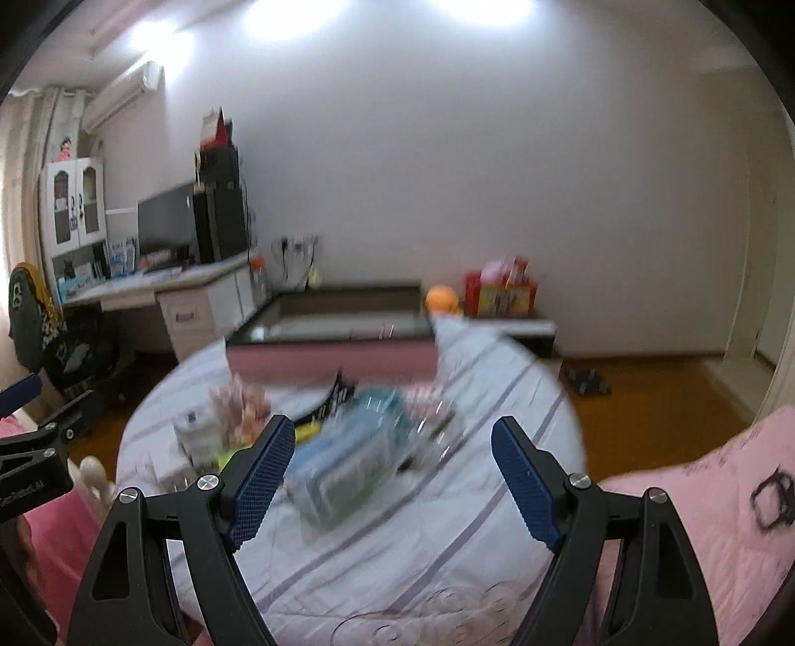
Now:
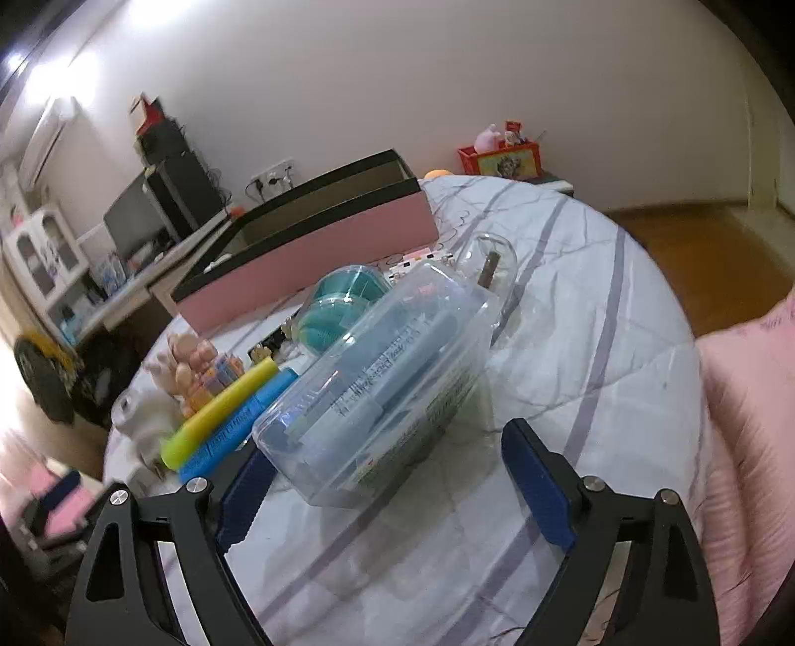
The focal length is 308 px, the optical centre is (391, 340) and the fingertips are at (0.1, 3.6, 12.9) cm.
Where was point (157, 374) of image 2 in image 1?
[216, 403]
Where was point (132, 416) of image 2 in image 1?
[200, 429]
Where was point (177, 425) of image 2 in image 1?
[226, 445]
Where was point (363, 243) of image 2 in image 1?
[386, 365]
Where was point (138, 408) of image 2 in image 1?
[206, 425]
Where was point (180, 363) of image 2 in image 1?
[247, 406]
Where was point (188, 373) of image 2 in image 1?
[253, 416]
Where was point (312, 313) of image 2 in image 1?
[362, 412]
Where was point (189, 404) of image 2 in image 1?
[249, 436]
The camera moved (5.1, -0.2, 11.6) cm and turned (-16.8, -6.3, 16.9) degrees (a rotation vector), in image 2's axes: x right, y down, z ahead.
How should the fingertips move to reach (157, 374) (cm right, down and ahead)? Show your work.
In image 1: (216, 403)
Lens distortion: too large to triangulate
Depth by eye ≈ 18.4 cm
Right of the camera ≈ -17.9 cm
Down from the camera ≈ 2.6 cm
Offset = (right, down, depth) - fingertips = (-17.9, 2.6, 18.4) - (0.1, 3.6, 12.9) = (-18.0, -1.0, 5.5) cm
If I closed now, would that point be between the fingertips? no
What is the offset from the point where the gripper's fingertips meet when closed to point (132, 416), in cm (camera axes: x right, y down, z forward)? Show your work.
In image 1: (200, 429)
Lens distortion: too large to triangulate
Depth by eye ≈ 15.0 cm
Right of the camera ≈ -17.7 cm
Down from the camera ≈ 5.2 cm
Offset = (right, down, depth) - fingertips = (-17.7, 5.2, 15.0) - (0.1, 3.6, 12.9) = (-17.8, 1.6, 2.1) cm
If I closed now, would that point be between the fingertips? no
